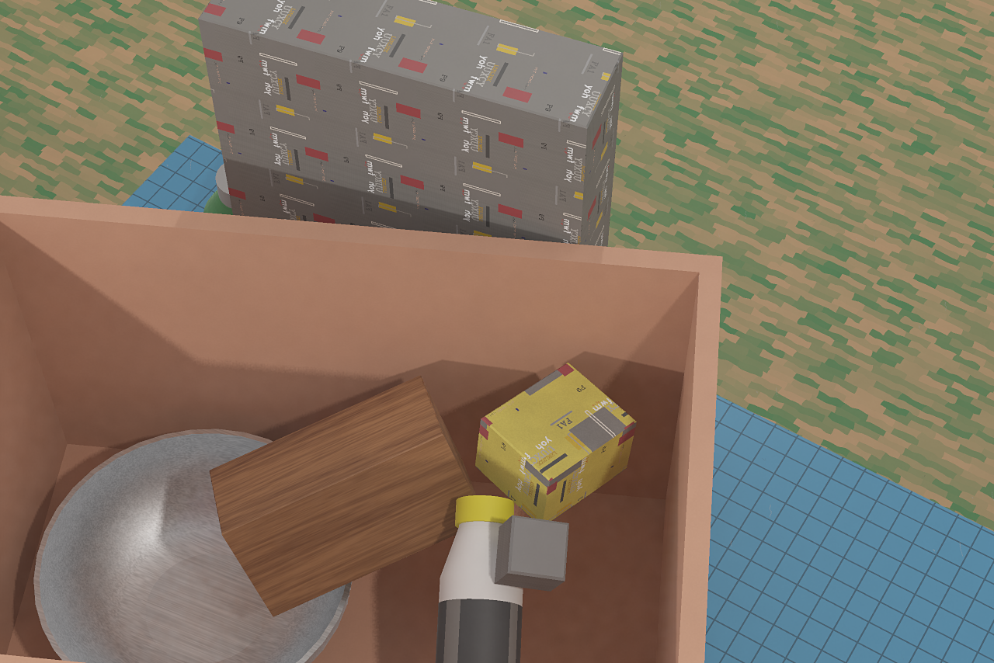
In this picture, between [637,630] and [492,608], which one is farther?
[637,630]

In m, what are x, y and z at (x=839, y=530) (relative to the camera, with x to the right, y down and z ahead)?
(0.199, 0.116, 1.070)

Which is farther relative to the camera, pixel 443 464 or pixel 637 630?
pixel 637 630

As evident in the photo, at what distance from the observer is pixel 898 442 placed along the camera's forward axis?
1830mm

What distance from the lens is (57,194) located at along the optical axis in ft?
6.62

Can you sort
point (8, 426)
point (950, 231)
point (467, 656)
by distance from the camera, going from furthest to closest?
point (950, 231) > point (8, 426) > point (467, 656)

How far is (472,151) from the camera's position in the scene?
0.89m

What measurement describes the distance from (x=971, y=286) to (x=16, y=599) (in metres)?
1.21

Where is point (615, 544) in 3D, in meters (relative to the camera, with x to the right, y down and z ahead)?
(0.068, 0.123, 1.061)

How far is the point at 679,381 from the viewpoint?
0.98 meters

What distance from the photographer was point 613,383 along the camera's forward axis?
0.99m

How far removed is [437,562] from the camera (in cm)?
105.4

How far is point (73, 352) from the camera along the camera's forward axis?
1.02m

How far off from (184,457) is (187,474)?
11mm

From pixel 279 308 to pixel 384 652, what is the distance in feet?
0.67

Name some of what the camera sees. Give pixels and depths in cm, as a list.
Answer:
- box [554, 443]: 91.9 cm
- block [342, 496]: 93.5 cm

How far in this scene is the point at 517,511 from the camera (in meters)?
1.07

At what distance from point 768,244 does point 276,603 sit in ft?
3.67
